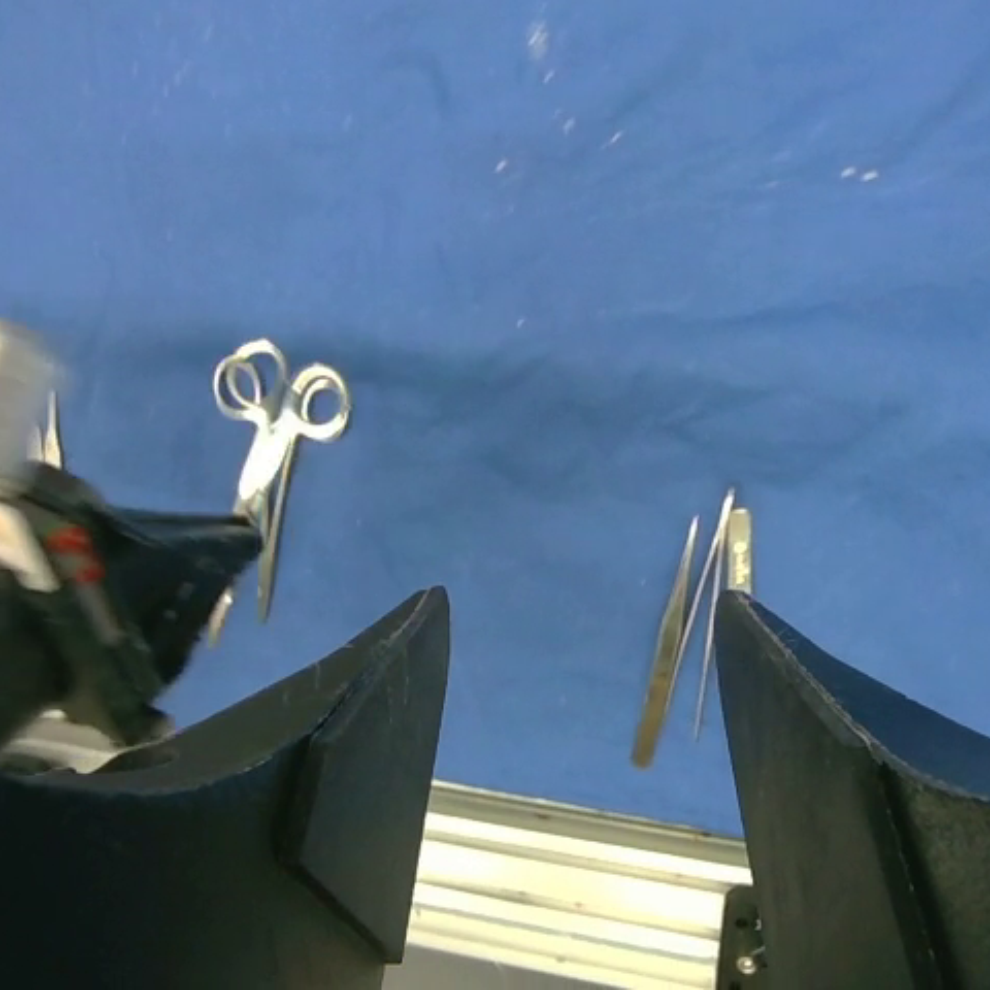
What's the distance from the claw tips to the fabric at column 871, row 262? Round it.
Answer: 24 cm
